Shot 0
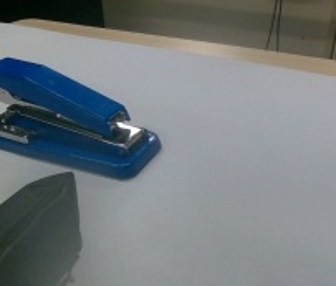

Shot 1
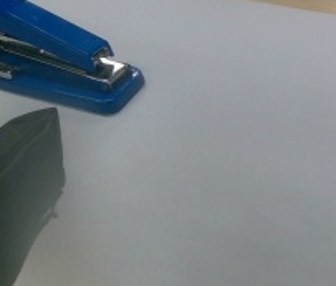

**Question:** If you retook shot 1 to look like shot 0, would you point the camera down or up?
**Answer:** up

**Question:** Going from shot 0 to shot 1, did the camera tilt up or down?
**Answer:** down

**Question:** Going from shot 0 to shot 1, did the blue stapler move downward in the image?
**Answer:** no

